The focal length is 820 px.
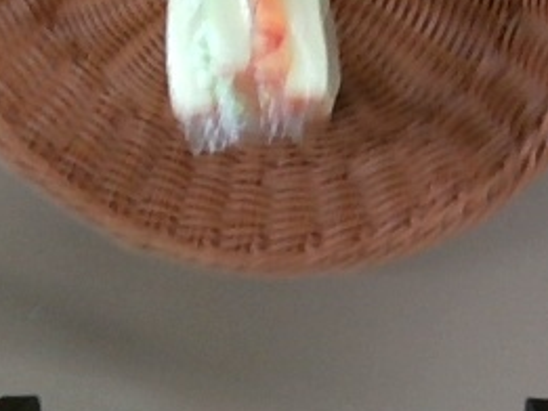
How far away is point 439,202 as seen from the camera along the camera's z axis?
1.135ft

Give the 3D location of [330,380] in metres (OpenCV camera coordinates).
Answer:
(0.033, 0.097, 0.461)

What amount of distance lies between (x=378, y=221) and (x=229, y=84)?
0.13m

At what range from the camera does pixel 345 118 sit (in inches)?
14.64

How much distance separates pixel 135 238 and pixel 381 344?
0.15m

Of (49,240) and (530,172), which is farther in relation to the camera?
(49,240)

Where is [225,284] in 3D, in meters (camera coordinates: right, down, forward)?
(-0.025, 0.041, 0.444)

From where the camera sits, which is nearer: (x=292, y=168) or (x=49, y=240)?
(x=292, y=168)

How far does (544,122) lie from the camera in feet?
1.03

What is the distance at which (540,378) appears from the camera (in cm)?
43.3

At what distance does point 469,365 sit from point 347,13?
20.6 centimetres

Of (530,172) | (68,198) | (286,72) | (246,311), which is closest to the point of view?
(286,72)

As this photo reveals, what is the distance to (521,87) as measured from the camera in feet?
1.08

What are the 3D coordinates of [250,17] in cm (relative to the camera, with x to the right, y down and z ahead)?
(-0.7, -5.9, 25.5)

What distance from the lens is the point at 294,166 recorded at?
15.17 inches

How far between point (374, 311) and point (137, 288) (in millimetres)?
130

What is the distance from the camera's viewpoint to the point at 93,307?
0.47 m

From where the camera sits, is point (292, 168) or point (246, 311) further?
point (246, 311)

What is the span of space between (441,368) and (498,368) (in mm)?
30

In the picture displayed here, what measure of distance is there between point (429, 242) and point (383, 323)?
99 millimetres

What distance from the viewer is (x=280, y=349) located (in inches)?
18.01

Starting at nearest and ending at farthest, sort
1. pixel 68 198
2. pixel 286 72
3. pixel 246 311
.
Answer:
pixel 286 72
pixel 68 198
pixel 246 311

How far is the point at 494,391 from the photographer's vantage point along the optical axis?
443mm
